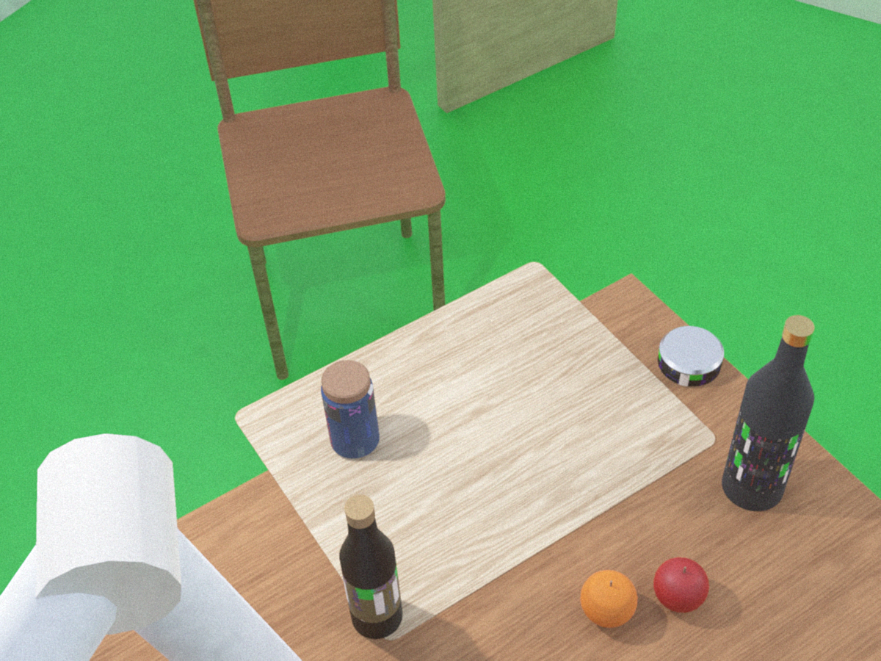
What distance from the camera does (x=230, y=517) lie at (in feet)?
4.75

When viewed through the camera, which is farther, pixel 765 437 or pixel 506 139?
pixel 506 139

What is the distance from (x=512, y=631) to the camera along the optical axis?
133.3 centimetres

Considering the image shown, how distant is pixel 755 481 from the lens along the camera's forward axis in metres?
1.38

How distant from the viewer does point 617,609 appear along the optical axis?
129.2cm

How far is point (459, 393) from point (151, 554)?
868mm

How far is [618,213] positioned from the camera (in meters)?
3.02

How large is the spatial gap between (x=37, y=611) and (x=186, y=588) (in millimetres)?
110

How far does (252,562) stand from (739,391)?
0.67m

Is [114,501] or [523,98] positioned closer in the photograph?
[114,501]

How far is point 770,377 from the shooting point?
1.27 metres

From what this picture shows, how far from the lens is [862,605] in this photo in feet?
4.39

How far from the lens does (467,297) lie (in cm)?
167.5

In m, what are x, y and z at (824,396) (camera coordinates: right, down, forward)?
(0.860, 0.149, 2.609)

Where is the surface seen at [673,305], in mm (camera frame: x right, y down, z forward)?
(562, -59, 2806)

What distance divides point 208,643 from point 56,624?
0.15 metres

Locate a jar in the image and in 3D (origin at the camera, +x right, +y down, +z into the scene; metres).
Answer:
[350,409], at (-0.109, 0.096, 1.412)

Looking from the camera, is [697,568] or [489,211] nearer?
[697,568]
